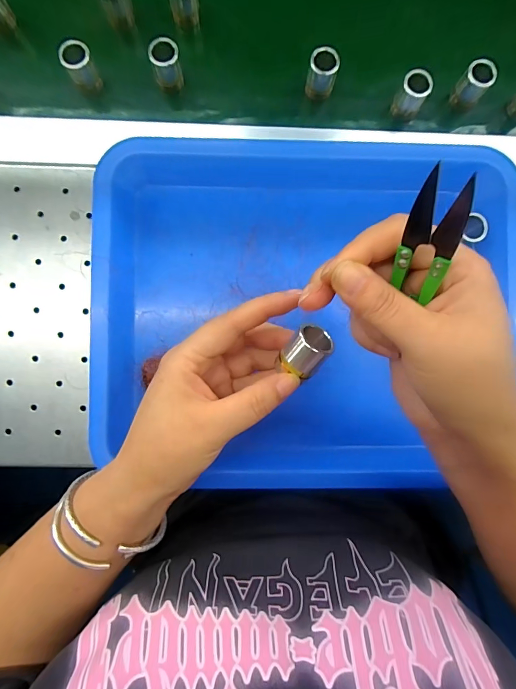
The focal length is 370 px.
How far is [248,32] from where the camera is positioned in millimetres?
312

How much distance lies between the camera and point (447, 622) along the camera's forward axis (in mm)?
197

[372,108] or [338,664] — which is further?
[372,108]

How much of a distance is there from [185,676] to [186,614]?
0.089ft

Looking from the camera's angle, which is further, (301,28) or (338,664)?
(301,28)

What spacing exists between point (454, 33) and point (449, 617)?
1.483 feet

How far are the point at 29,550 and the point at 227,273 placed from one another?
9.02 inches

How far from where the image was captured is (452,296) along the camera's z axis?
161mm

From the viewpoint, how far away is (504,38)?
0.33 metres

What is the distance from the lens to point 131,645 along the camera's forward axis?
0.625 ft

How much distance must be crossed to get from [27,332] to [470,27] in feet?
1.53

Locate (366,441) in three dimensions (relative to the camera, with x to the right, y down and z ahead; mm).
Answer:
(89, 80, 300)

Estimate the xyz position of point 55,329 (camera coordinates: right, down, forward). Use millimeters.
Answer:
(-164, -12, 297)

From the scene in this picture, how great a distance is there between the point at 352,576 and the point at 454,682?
65 millimetres

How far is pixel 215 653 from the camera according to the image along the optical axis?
0.18 m

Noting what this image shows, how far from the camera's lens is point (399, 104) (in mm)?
307

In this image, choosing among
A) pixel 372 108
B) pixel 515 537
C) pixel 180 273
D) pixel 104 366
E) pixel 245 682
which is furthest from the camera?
pixel 372 108

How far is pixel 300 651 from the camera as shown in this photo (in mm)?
187

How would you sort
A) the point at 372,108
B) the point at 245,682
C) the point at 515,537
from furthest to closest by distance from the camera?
the point at 372,108 → the point at 515,537 → the point at 245,682

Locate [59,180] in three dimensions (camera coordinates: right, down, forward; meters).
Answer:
(-0.161, -0.133, 0.297)

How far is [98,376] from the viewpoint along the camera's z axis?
26.7 centimetres

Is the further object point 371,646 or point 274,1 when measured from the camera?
point 274,1

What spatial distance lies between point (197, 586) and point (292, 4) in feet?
1.48
